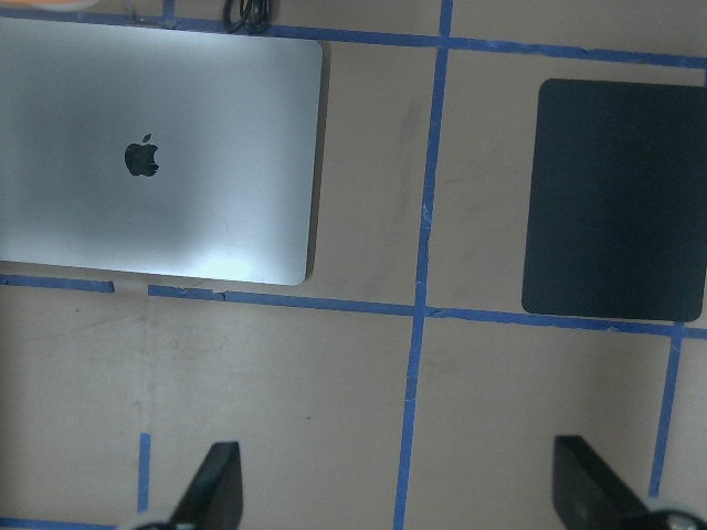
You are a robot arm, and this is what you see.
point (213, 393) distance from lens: 484 millimetres.
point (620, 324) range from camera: 470 millimetres.
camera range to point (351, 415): 484 millimetres.
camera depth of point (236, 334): 477 millimetres.
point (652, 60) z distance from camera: 448 millimetres.
